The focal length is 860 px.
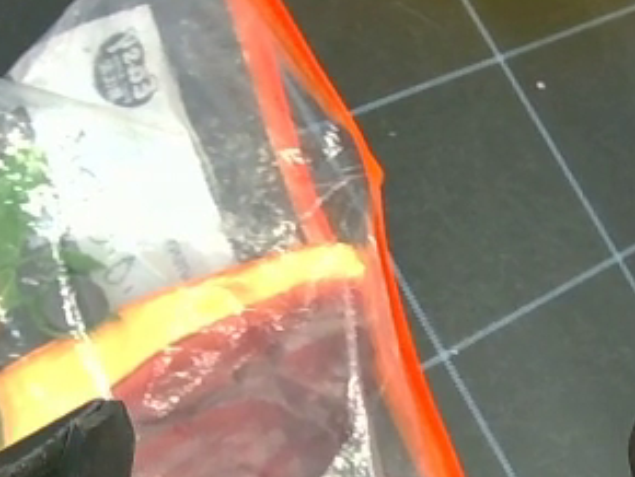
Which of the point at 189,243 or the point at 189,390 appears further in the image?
the point at 189,243

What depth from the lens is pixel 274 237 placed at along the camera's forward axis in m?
0.286

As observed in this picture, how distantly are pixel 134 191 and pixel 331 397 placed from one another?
89 millimetres

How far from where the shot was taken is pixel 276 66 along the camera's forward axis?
0.291m

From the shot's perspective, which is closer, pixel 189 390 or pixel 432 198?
pixel 189 390

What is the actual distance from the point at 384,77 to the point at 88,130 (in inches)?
6.11

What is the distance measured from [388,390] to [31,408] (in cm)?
11.0

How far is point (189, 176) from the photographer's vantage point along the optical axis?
0.282 m

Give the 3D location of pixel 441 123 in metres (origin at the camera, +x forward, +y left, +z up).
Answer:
(0.383, -0.055, 0.050)

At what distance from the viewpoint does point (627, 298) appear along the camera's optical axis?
1.240 ft

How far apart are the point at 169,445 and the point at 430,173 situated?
0.573 feet

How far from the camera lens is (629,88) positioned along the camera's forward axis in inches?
16.69

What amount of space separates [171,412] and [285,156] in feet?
0.304

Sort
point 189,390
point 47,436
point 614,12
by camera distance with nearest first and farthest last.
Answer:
1. point 47,436
2. point 189,390
3. point 614,12

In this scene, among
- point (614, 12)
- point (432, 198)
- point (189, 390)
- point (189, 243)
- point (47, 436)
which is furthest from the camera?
point (614, 12)

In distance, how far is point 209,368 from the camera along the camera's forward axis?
26.0 centimetres

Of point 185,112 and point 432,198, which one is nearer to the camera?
point 185,112

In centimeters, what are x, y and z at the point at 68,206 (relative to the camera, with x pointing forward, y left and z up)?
(26.3, 7.2, 0.9)

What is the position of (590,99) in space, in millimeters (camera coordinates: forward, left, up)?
(413, -132, 67)

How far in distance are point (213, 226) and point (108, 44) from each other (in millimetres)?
66

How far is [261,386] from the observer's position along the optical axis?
0.267 metres

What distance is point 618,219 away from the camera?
1.286 ft

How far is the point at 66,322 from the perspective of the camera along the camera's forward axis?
25.4 cm
